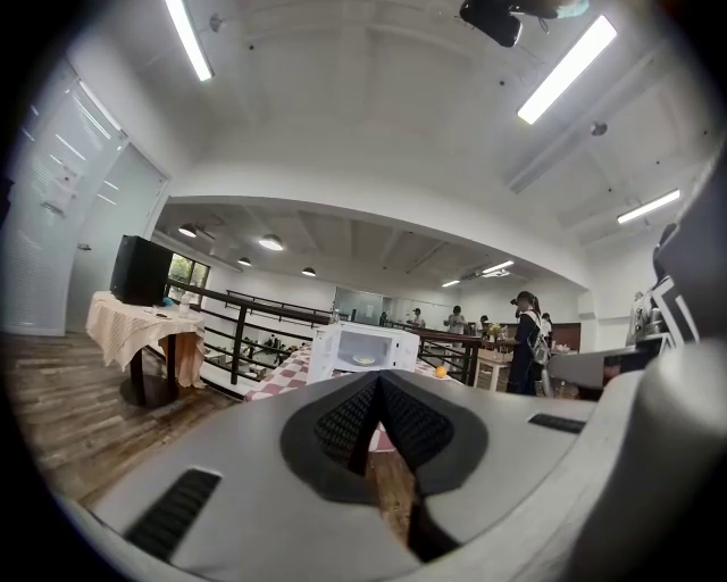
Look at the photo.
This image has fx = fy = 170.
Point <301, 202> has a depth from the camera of 169cm.
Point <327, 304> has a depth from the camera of 472cm.
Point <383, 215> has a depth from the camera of 174cm.
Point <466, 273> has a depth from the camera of 485cm.
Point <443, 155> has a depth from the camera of 186cm.
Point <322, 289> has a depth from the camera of 473cm.
